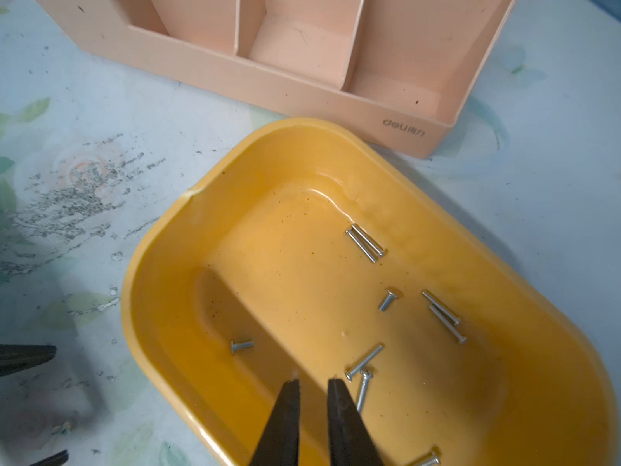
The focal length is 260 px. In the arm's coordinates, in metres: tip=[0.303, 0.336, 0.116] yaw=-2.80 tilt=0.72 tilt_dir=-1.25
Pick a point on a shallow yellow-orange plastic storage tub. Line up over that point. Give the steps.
Shallow yellow-orange plastic storage tub: pixel (247, 266)
Spot straight below the gripper: (306, 352)
Offset right in the image ≈ -0.046 m
Offset up in the image ≈ 0.059 m
Image right, in the arm's axes = (cos(yaw), sin(yaw)) = (cos(-2.80), sin(-2.80)) = (-0.942, -0.335)
Image up, in the arm's axes = (-sin(yaw), cos(yaw)) = (0.335, -0.942)
Move = offset right × image right + offset up × image up = -0.046 × (-0.942, -0.335) + 0.059 × (0.335, -0.942) = (0.063, -0.040) m
Target = tip + move = (0.303, 0.336) + (0.063, -0.040) = (0.366, 0.296) m
Length of the move = √(0.063² + (-0.040)²) = 0.075 m
Lined up already (within 0.02 m)? 0.075 ≥ 0.02, so no
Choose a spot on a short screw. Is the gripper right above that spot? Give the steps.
Short screw: pixel (390, 296)
Spot straight below the gripper: (306, 352)
Offset right in the image ≈ 0.063 m
Offset up in the image ≈ 0.038 m
Image right, in the arm's axes = (cos(yaw), sin(yaw)) = (cos(-2.80), sin(-2.80)) = (-0.942, -0.335)
Image up, in the arm's axes = (-sin(yaw), cos(yaw)) = (0.335, -0.942)
Move = offset right × image right + offset up × image up = 0.063 × (-0.942, -0.335) + 0.038 × (0.335, -0.942) = (-0.047, -0.057) m
Target = tip + move = (0.303, 0.336) + (-0.047, -0.057) = (0.256, 0.279) m
Length of the move = √((-0.047)² + (-0.057)²) = 0.074 m
Lined up (within 0.02 m)? 0.074 ≥ 0.02, so no
